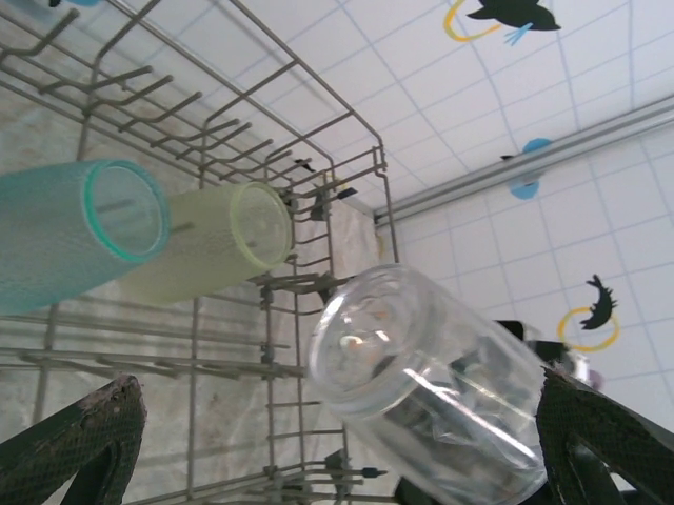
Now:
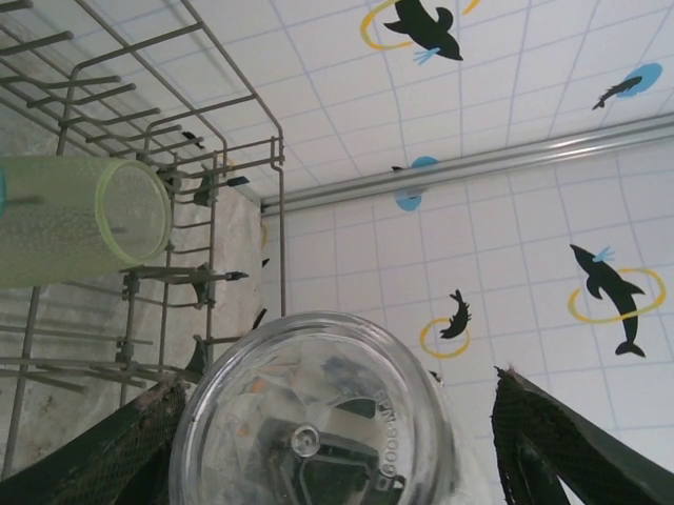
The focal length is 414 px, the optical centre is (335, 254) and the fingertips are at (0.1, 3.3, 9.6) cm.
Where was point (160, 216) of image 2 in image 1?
[282, 226]
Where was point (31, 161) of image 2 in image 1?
[183, 196]
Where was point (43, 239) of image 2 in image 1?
[197, 255]
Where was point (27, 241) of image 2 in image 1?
[187, 258]
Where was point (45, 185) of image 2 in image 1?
[195, 213]
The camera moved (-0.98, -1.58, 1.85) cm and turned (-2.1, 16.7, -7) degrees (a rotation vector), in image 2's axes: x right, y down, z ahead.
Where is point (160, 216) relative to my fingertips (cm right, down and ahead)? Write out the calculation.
In image 1: (282, 226)
Lens distortion: small
Without the rotation = (282, 226) rotated by (2.1, -16.7, 7) degrees = (156, 193)
Shift in y = 193 - 216 = -23 px
Pixels from centre = 193 - 254 = -61 px
Depth = (focal length * move down - pixels from centre * move ahead) / shift = (414 * (-1.58) - (-61) * 1.85) / (-23) = (-654.12 - (-112.85)) / (-23) = -541.27 / (-23) = 23.5 cm
Right of the camera = (x - centre x) * depth / focal length = (160 - 335) * 23.5 / 414 = -9.9 cm
Down from the camera = (y - centre y) * depth / focal length = (216 - 254) * 23.5 / 414 = -2.2 cm
Offset = (right, down, depth) - fingertips = (-9.9, -2.2, 23.5) - (0.1, 3.3, 9.6) = (-10.0, -5.5, 13.9) cm
Between the fingers? no
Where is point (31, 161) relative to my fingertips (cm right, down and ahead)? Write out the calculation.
In image 1: (183, 196)
Lens distortion: small, but the point shifts too little to triangulate reliably
Depth ≈ 21.8 cm
Right of the camera ≈ -16.3 cm
Down from the camera ≈ -5.0 cm
Offset = (right, down, depth) - fingertips = (-16.3, -5.0, 21.8) - (0.1, 3.3, 9.6) = (-16.4, -8.3, 12.2) cm
Between the fingers? no
